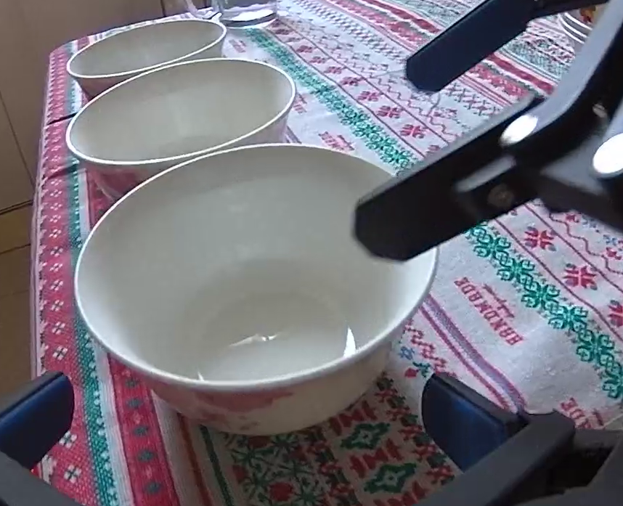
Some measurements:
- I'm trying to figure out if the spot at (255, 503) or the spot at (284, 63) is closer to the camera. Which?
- The spot at (255, 503)
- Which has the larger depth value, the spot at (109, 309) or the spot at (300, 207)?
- The spot at (300, 207)
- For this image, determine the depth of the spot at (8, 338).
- About 0.96m
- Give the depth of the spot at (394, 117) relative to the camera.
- About 0.33m
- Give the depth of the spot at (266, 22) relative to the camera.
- About 0.51m
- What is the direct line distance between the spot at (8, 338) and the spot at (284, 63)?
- About 0.86m
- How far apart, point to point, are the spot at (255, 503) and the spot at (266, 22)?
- About 0.47m
